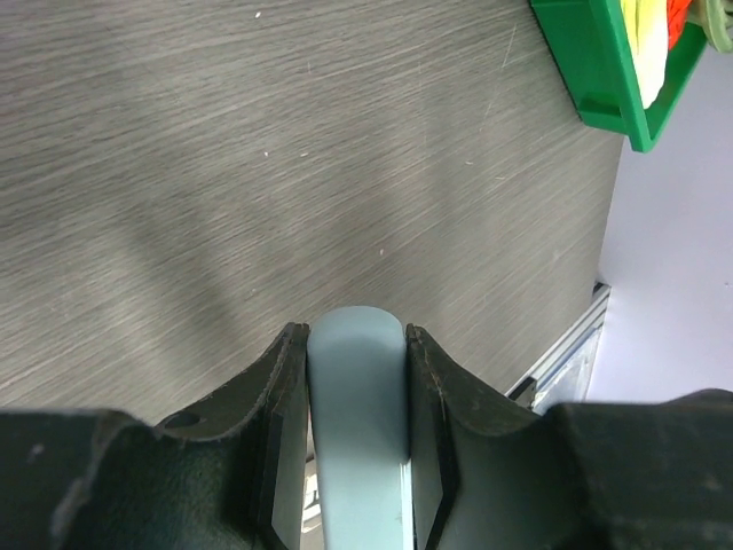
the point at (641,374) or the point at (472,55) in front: point at (472,55)
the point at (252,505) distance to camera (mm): 69
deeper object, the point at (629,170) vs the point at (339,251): point at (629,170)
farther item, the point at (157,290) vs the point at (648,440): point at (157,290)
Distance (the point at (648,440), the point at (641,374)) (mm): 813
